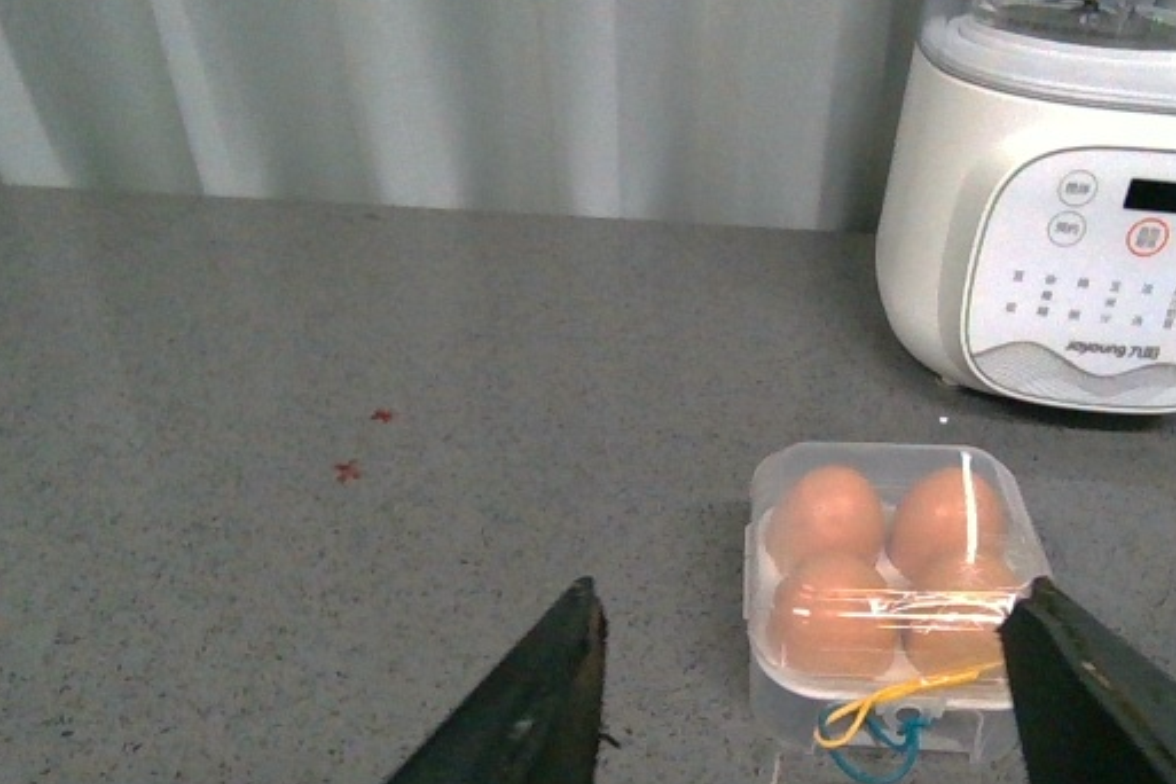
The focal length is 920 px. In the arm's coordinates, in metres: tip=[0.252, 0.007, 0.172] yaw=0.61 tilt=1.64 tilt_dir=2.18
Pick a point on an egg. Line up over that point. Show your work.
Egg: pixel (828, 622)
Going straight down, the gripper lands: below the image
Gap right in the image ≈ 0.028 m
Gap up in the image ≈ 0.140 m
Image right, in the arm's axes = (cos(yaw), sin(yaw)) = (cos(0.61), sin(0.61)) = (0.820, 0.573)
Image up, in the arm's axes = (-sin(yaw), cos(yaw)) = (-0.573, 0.820)
Move = gap right × image right + gap up × image up = 0.028 × (0.820, 0.573) + 0.140 × (-0.573, 0.820) = (-0.057, 0.131) m
Goal = tip + move = (0.252, 0.007) + (-0.057, 0.131) = (0.195, 0.138) m
Distance to move = √((-0.057)² + 0.131²) = 0.143 m
Lined up before moving (within 0.02 m)? 0.143 ≥ 0.02, so no
